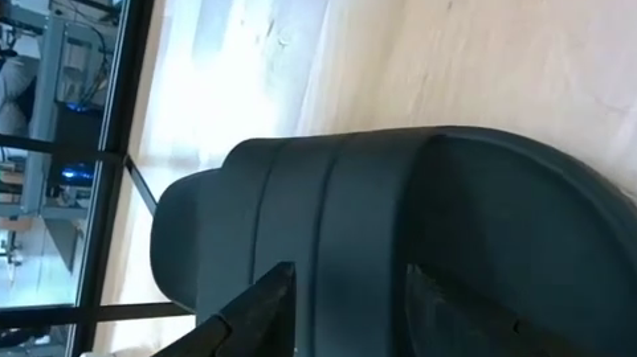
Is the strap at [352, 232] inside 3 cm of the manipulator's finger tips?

Yes.

